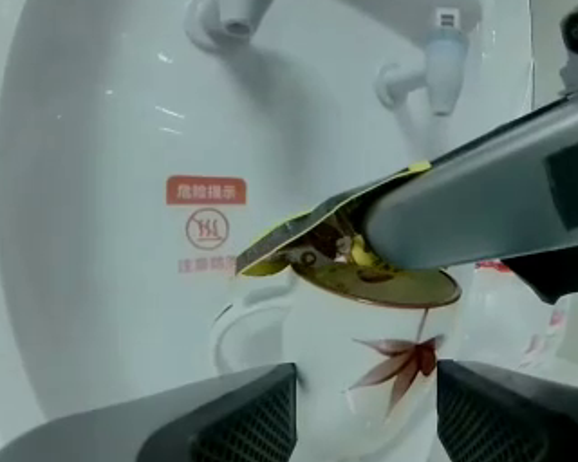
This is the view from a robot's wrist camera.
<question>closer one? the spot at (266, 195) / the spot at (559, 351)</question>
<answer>Comparing how far the spot at (266, 195) and the spot at (559, 351) are from the camera, the nearer is the spot at (266, 195).</answer>
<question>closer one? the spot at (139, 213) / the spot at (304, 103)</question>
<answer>Comparing how far the spot at (139, 213) and the spot at (304, 103) are from the camera, the nearer is the spot at (139, 213).</answer>
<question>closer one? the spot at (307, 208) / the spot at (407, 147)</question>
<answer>Comparing how far the spot at (307, 208) and the spot at (407, 147) are from the camera, the nearer is the spot at (307, 208).</answer>
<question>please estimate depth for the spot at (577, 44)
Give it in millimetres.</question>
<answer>The range from the camera to the spot at (577, 44) is 57 mm.</answer>
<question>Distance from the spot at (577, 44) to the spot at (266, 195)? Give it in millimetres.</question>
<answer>The spot at (266, 195) and the spot at (577, 44) are 163 mm apart.</answer>
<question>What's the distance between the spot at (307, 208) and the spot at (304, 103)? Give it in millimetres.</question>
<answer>The straight-line distance between the spot at (307, 208) and the spot at (304, 103) is 60 mm.</answer>
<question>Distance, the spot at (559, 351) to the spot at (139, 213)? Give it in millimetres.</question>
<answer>Going straight from the spot at (559, 351) to the spot at (139, 213) covers 1495 mm.</answer>
